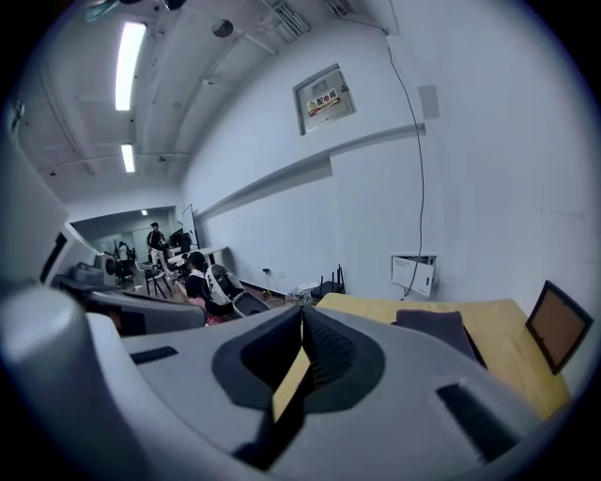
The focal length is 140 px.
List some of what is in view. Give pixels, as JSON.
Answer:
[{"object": "lid", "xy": [434, 330]}]

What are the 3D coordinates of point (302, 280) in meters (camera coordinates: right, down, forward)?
(0.019, 0.454, 1.447)

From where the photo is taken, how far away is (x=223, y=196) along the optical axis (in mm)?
1875

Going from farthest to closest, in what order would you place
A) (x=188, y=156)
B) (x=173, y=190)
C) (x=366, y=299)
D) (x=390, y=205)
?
1. (x=173, y=190)
2. (x=188, y=156)
3. (x=390, y=205)
4. (x=366, y=299)

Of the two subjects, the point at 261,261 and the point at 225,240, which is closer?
the point at 261,261

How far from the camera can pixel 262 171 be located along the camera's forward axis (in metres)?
1.321

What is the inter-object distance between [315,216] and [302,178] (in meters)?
0.375

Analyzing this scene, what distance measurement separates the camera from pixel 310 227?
1274 millimetres

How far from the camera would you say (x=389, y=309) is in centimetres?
32.8

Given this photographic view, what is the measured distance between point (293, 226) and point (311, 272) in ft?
1.599

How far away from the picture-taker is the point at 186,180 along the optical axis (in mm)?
3172

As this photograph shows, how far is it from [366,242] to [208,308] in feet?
5.267

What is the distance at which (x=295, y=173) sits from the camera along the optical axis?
1265 mm

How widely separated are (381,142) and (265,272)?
182.9 centimetres

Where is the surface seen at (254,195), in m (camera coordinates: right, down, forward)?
(-0.571, -0.513, 1.668)

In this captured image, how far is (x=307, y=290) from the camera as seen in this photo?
1.147 m

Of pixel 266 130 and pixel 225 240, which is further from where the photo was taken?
pixel 225 240

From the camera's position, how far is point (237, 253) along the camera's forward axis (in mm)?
2192
